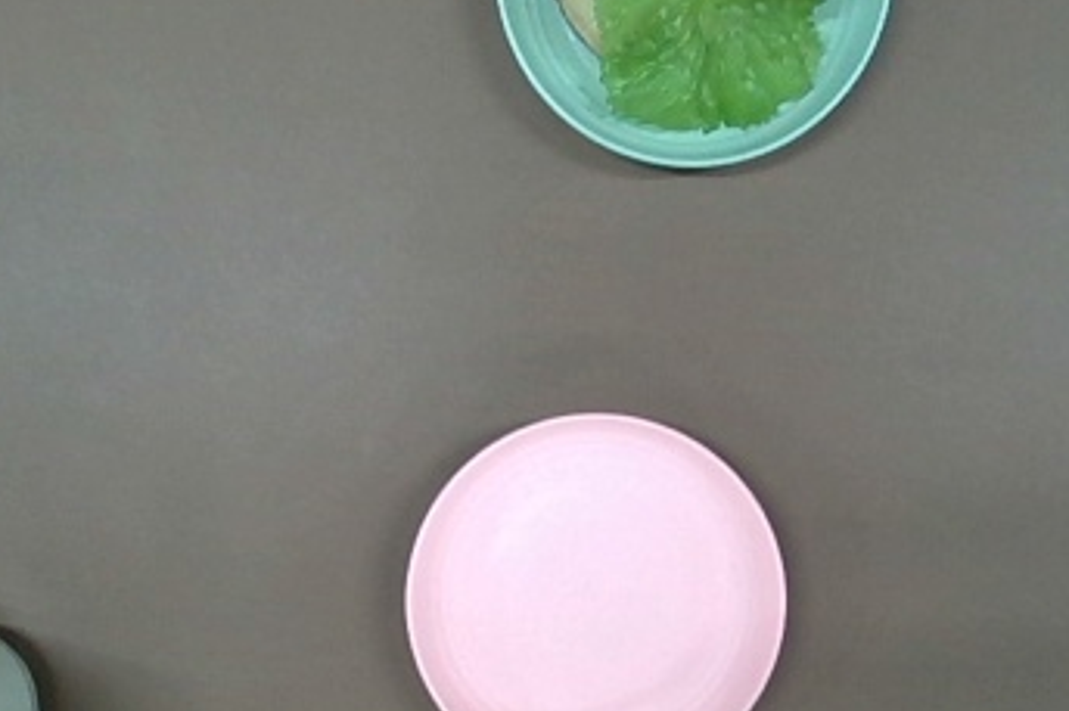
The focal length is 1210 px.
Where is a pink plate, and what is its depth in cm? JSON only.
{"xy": [598, 588], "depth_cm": 65.5}
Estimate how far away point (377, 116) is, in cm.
62.9
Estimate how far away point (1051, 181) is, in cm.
63.0
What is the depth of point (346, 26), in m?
0.624
